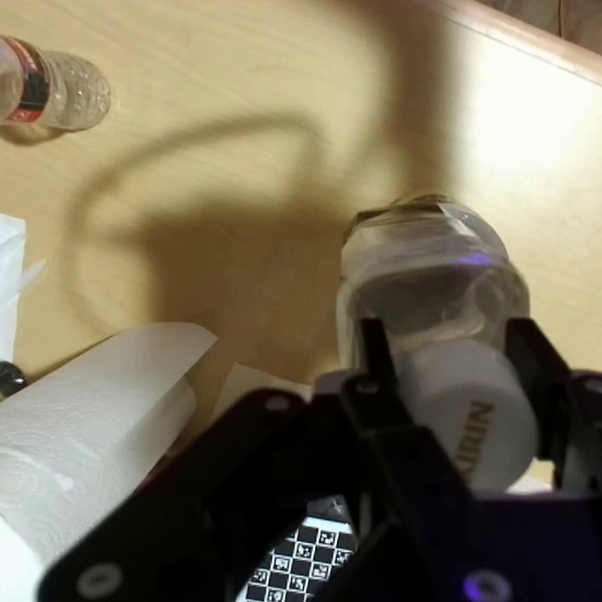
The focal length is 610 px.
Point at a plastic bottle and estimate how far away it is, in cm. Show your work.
Position in the image: (2, 82)
Edges: (0, 123), (14, 39)
Size in the image = √((14 - 0)² + (123 - 39)²) = 85 px
Physical size ≈ 6.0 cm
Distance = focal length × physical size / size in the image = 610 × 6.0 / 85 = 43.1 cm
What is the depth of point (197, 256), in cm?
60.6
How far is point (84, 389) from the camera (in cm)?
44.8
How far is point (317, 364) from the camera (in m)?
0.620
